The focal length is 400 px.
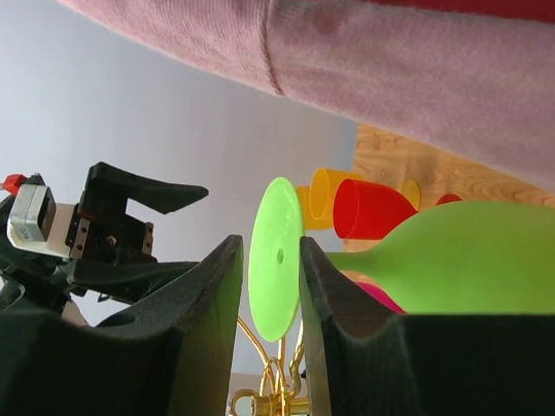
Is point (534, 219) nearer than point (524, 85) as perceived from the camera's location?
No

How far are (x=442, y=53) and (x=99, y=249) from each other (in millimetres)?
422

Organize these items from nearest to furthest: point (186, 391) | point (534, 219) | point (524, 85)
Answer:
point (186, 391) → point (524, 85) → point (534, 219)

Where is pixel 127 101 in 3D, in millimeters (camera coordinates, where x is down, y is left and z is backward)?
(-224, 315, -837)

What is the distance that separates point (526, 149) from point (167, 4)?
107mm

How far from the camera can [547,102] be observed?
0.095 meters

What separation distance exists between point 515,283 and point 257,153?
0.783 meters

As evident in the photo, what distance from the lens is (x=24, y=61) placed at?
77.9 centimetres

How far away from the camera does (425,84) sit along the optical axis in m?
0.093

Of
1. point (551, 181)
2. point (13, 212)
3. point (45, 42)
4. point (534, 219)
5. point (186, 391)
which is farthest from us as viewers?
point (45, 42)

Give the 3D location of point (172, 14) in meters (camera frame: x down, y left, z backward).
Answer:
(-0.038, 0.021, -0.078)

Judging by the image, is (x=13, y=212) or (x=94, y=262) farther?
(x=94, y=262)

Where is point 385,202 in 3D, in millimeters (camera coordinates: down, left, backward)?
(-7, -141, -518)

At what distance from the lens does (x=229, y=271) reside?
11.2cm

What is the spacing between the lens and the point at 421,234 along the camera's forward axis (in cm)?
19.2

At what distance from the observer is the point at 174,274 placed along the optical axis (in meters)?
0.405

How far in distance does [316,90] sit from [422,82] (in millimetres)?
26

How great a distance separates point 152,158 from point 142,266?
1.697 ft

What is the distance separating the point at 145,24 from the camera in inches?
3.26

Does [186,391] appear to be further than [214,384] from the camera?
No

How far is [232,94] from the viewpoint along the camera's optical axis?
88.8 cm

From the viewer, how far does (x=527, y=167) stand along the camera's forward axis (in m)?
0.128

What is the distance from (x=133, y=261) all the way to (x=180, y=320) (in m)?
0.389
